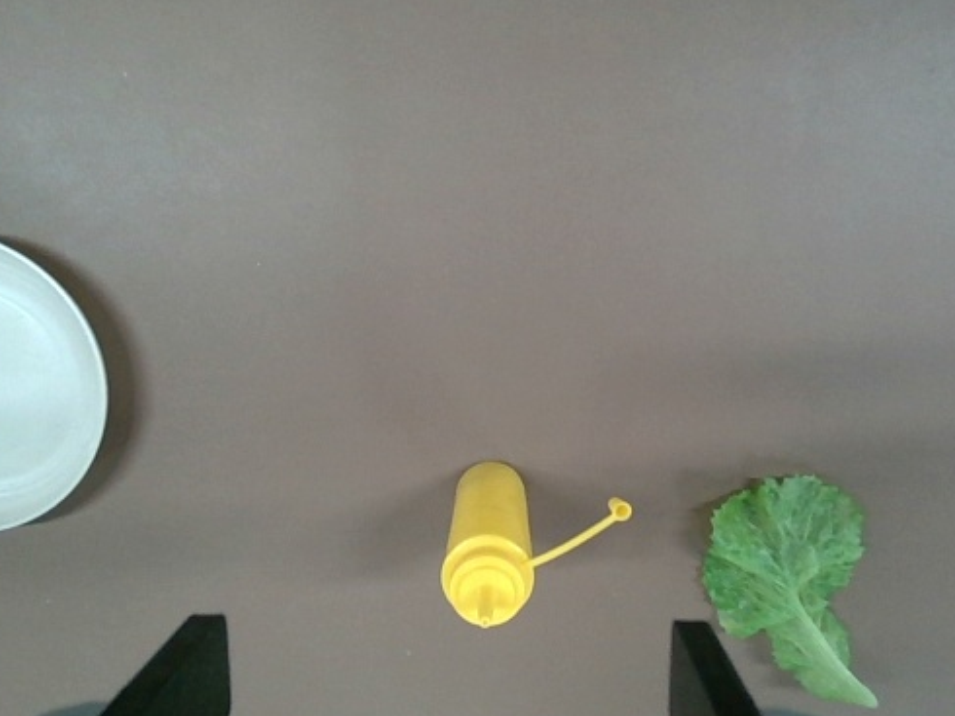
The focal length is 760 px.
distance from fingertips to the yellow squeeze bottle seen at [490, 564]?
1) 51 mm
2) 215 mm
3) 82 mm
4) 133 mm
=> 2
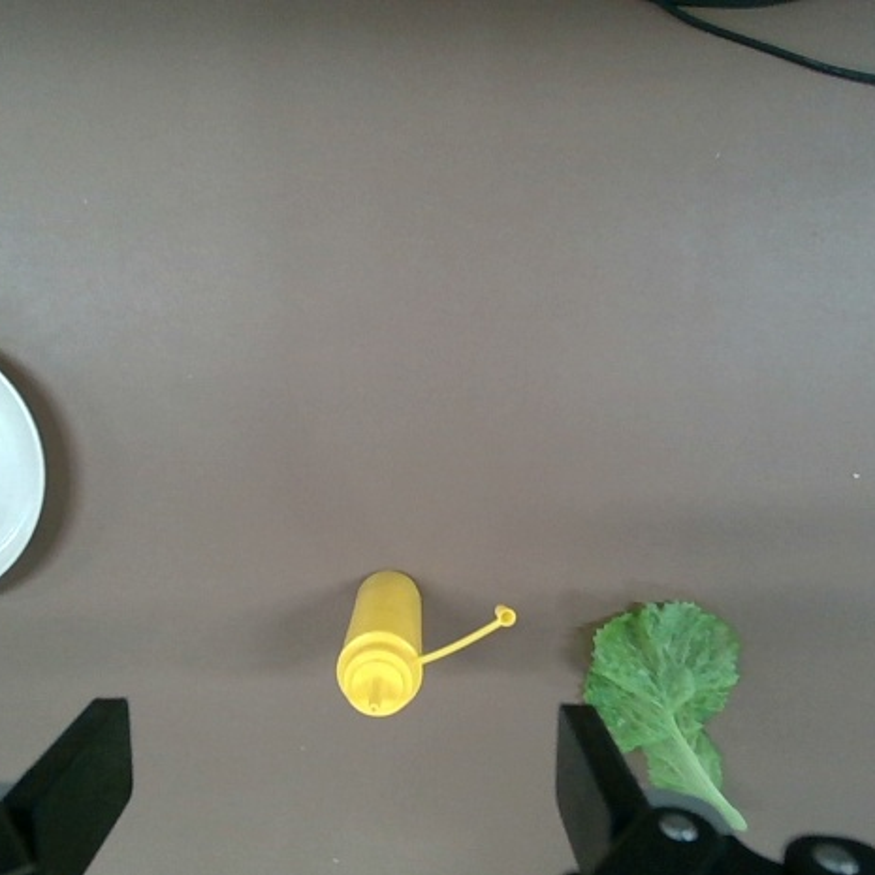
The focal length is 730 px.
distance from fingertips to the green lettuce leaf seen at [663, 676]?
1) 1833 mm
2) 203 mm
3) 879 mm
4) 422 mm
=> 4
